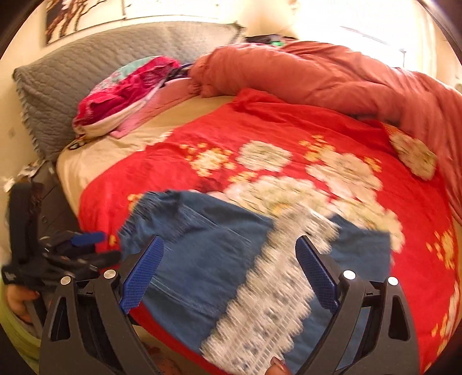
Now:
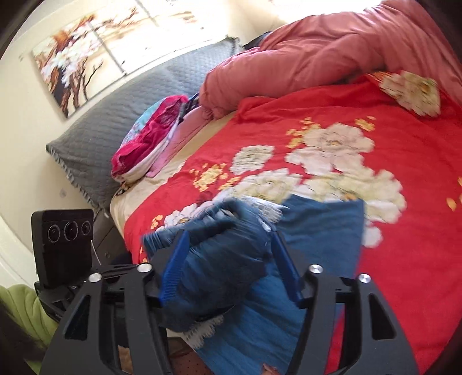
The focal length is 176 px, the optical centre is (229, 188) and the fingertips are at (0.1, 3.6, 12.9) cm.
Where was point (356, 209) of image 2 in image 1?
[387, 239]
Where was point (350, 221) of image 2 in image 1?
[386, 248]
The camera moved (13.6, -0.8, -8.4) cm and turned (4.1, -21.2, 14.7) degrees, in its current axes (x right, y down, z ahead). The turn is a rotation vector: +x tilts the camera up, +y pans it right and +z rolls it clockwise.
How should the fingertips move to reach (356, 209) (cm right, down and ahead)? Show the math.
Match in image 1: (387, 239)
Lens distortion: too large to triangulate
Depth ≈ 14.7 cm
Right of the camera ≈ 13.1 cm
Down from the camera ≈ 2.2 cm
From the fingertips = (right, down, depth) - fingertips = (13.1, 2.2, 14.7) - (0.1, 3.6, 12.9) = (13.0, -1.4, 1.8) cm
Between the fingers? no
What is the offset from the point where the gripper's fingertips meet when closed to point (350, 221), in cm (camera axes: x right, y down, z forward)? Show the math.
Match in image 1: (386, 248)
Lens distortion: too large to triangulate
Depth ≈ 14.4 cm
Right of the camera ≈ 12.1 cm
Down from the camera ≈ 3.3 cm
From the fingertips = (right, down, depth) - fingertips = (12.1, 3.3, 14.4) - (0.1, 3.6, 12.9) = (12.0, -0.3, 1.5) cm
Between the fingers? no
